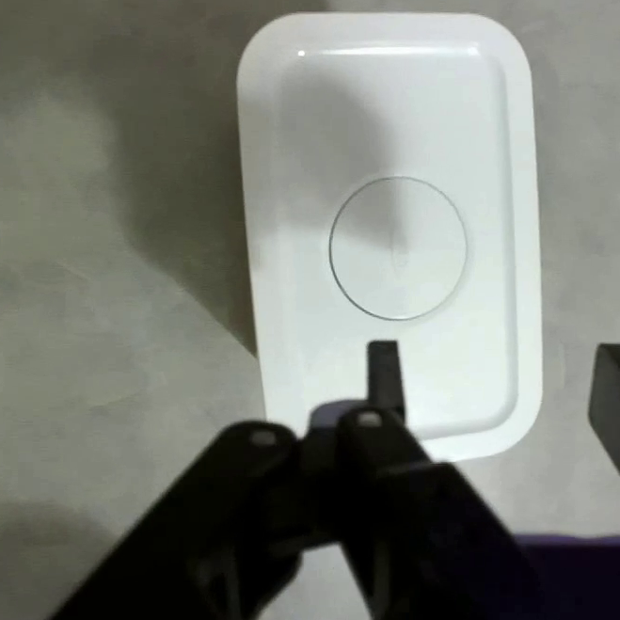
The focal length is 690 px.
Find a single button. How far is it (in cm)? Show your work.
Pixel: (399, 249)
Endpoints: (398, 177), (398, 320)
Size in the image = 320 - 177 = 143 px
Physical size ≈ 5.0 cm
Distance = focal length · physical size / size in the image = 690 · 5.0 / 143 = 24.1 cm
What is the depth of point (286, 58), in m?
0.224
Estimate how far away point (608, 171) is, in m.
0.435
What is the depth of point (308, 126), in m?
0.229
